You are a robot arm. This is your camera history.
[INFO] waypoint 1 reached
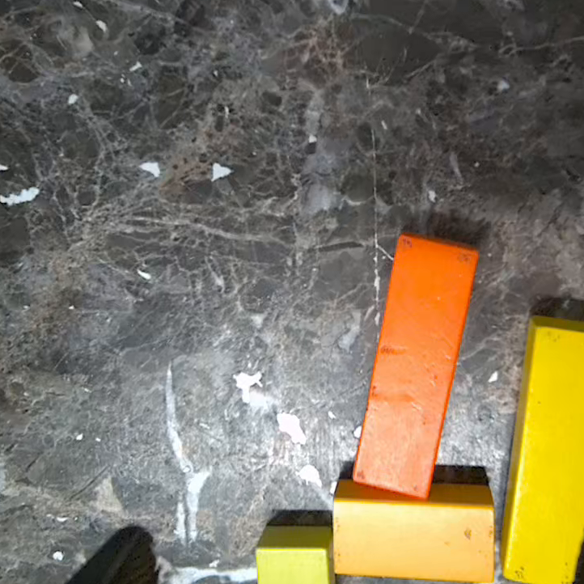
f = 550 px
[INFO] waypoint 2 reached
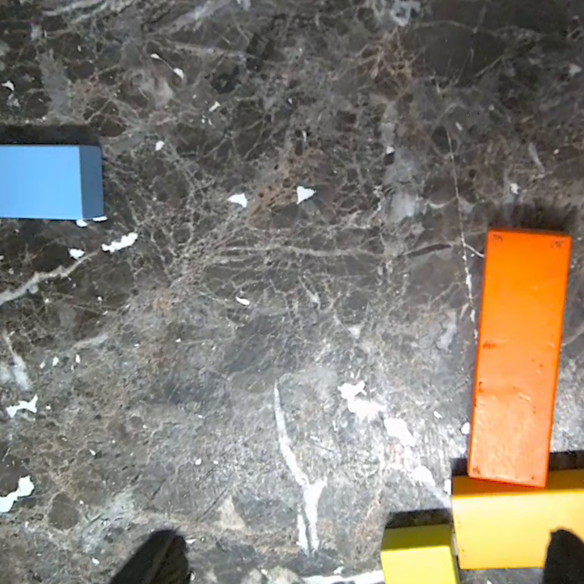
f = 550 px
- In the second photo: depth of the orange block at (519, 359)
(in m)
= 0.200
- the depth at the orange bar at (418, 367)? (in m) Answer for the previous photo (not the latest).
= 0.198
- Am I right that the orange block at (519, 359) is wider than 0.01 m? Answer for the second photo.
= yes
